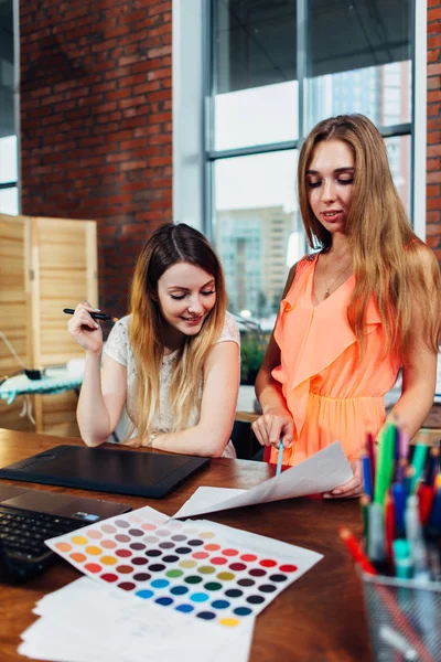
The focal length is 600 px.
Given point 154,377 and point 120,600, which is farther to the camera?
point 154,377

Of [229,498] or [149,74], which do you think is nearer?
[229,498]

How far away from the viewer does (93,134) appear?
4359mm

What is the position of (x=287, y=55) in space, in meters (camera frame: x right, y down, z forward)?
(0.44, -1.83, 3.97)

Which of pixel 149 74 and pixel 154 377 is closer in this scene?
pixel 154 377

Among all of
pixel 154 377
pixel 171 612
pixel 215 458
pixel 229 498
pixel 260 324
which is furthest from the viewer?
pixel 260 324

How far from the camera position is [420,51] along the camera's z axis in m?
3.22

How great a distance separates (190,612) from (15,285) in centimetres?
343

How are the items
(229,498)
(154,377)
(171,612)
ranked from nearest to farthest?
(171,612) < (229,498) < (154,377)

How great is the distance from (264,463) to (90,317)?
564 millimetres

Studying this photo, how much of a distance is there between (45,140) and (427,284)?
156 inches

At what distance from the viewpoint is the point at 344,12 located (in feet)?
12.4

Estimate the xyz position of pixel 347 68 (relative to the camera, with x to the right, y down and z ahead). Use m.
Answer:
(0.80, -1.64, 3.74)

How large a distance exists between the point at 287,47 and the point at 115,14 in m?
1.27

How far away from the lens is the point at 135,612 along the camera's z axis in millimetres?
629

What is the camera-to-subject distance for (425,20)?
3.20m

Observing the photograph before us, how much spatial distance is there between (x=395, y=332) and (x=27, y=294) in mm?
2983

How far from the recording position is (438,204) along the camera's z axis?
125 inches

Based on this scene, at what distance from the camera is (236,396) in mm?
1526

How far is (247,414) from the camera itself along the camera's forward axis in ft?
9.70

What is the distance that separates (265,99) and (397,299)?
311 cm

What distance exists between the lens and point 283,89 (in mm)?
3967

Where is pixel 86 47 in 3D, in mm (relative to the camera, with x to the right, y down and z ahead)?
(-979, -2068, 4371)
